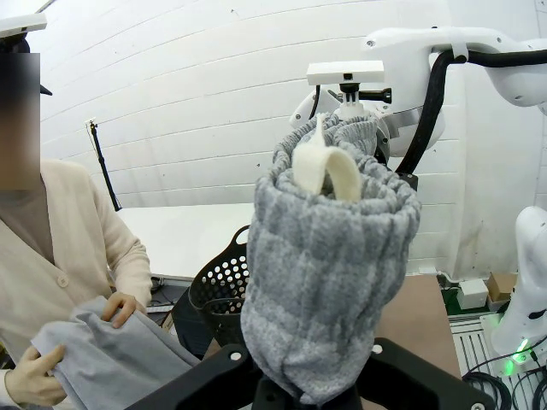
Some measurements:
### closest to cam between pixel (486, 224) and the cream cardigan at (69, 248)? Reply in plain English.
It looks like the cream cardigan at (69, 248) is nearer.

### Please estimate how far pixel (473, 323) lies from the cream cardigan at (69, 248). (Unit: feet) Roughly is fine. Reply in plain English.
Roughly 3 ft.

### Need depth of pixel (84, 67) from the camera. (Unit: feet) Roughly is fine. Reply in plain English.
It's roughly 6 ft from the lens.

